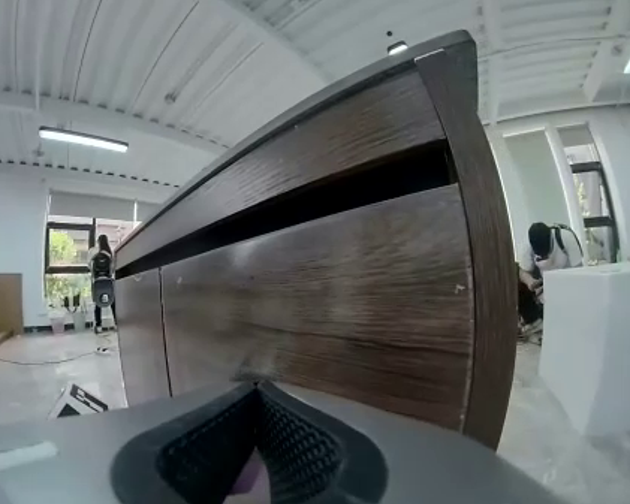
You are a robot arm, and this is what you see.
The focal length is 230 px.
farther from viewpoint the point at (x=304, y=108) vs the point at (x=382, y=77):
point at (x=304, y=108)
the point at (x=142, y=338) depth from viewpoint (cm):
33.7
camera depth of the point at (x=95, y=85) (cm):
146.2
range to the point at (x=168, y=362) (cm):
26.8
